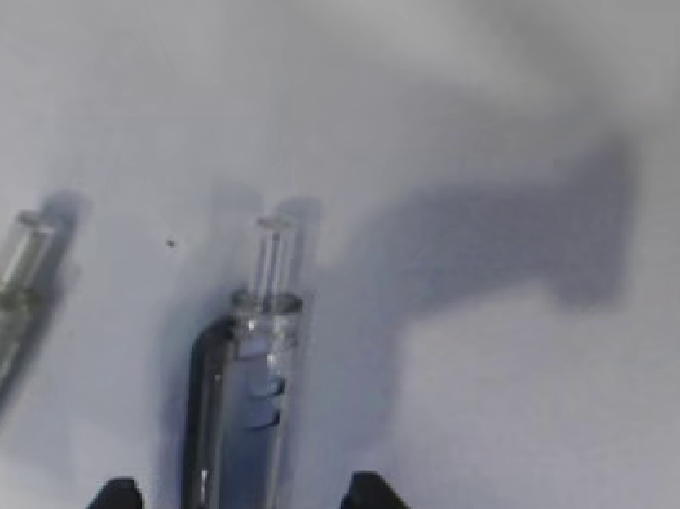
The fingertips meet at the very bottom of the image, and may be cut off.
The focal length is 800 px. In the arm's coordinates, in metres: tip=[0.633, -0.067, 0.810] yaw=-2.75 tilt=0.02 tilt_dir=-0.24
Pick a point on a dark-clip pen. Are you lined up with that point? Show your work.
Dark-clip pen: pixel (237, 478)
Spot straight below the gripper: (234, 490)
Offset right in the picture ~ 0.001 m
Offset up in the picture ~ 0.002 m
Picture right, in the arm's axes = (cos(yaw), sin(yaw)) = (cos(-2.75), sin(-2.75)) = (-0.924, -0.382)
Picture up, in the arm's axes = (-sin(yaw), cos(yaw)) = (0.382, -0.924)
Move = offset right * picture right + offset up * picture up = 0.001 * (-0.924, -0.382) + 0.002 * (0.382, -0.924) = (0.000, -0.002) m
Target = tip + move = (0.633, -0.067) + (0.000, -0.002) = (0.633, -0.069) m
Length of the move = sqrt(0.000**2 + (-0.002)**2) = 0.002 m
Lined up (within 0.02 m)? 0.002 < 0.02, so yes
